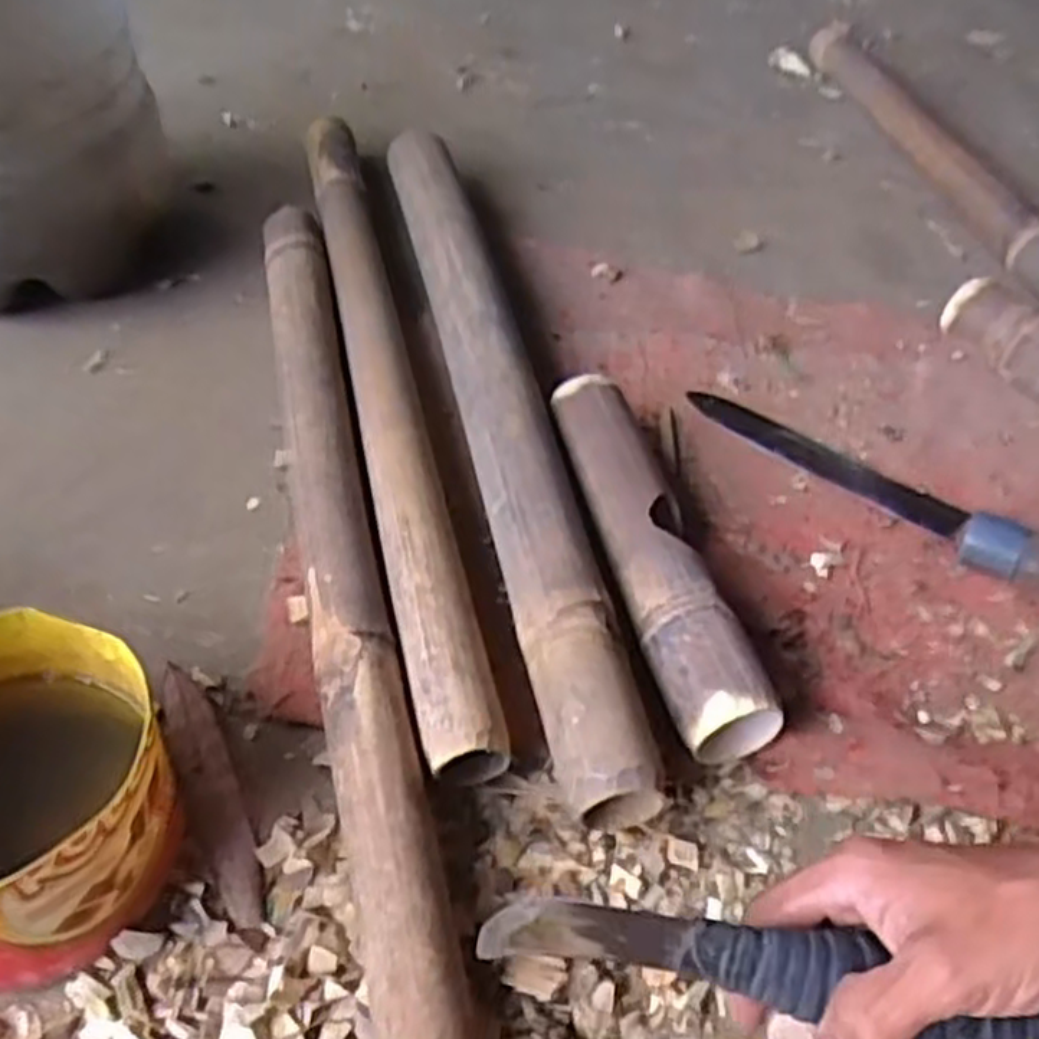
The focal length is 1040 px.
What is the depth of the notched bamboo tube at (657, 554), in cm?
64.4
